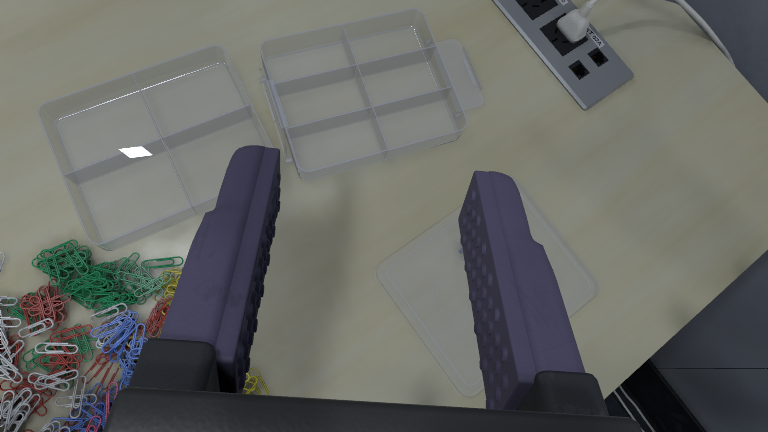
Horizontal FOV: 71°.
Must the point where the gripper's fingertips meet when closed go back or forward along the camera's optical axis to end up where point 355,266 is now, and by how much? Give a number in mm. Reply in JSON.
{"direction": "forward", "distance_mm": 300}

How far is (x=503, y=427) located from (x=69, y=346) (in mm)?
404

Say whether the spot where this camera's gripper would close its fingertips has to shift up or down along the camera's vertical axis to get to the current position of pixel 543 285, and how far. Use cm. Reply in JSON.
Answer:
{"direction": "down", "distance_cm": 2.1}

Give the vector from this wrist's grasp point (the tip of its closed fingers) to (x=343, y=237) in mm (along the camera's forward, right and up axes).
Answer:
(306, -31, -25)

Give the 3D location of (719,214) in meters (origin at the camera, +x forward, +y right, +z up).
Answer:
(0.490, 0.307, 0.001)

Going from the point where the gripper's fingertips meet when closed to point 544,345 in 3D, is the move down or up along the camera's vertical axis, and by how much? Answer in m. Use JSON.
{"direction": "down", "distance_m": 0.030}

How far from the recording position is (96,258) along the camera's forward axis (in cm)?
40.5

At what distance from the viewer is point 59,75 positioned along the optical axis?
44.0cm

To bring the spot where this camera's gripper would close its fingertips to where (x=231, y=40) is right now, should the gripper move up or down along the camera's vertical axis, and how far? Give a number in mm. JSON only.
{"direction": "up", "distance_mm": 147}

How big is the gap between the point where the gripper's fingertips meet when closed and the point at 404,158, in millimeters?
335

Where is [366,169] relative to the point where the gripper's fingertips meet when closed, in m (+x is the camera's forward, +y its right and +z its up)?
(0.324, -0.013, 0.032)

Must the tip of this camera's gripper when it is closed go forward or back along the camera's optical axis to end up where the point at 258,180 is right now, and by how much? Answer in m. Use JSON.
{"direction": "back", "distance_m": 0.018}

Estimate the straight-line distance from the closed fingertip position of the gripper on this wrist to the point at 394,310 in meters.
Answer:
0.31

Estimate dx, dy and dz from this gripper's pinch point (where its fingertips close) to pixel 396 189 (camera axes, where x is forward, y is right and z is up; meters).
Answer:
(0.323, 0.013, 0.015)

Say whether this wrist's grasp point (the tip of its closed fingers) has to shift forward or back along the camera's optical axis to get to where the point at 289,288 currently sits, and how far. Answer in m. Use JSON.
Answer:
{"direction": "forward", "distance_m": 0.288}

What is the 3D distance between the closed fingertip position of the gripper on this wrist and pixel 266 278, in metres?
0.31

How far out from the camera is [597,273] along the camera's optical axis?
1.502 feet

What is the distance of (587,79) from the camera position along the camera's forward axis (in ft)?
1.66

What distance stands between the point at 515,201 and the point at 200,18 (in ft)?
1.43

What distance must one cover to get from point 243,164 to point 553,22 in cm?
48.1
